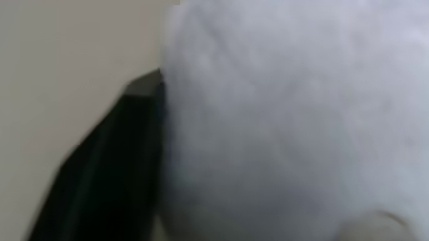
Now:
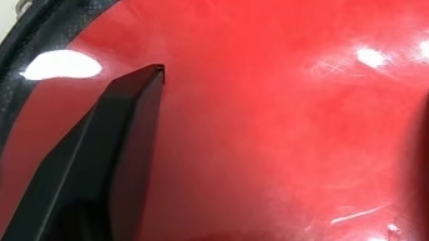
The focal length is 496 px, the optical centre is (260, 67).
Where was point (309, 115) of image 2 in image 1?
out of view
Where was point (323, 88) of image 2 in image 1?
out of view
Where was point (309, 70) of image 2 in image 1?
out of view
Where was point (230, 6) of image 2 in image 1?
out of view
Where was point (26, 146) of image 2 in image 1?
out of view
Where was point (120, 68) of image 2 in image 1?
out of view
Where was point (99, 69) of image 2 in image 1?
out of view
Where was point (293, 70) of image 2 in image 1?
out of view
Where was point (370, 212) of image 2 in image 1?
out of view
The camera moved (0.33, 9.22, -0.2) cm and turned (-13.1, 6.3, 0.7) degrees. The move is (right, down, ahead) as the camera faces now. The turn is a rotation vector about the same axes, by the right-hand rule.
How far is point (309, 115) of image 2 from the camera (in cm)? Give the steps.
In image 1: out of view, so can't triangulate
Depth by eye ~ 13.3 cm
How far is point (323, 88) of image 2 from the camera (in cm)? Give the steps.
In image 1: out of view, so can't triangulate
Depth by eye ~ 13.6 cm
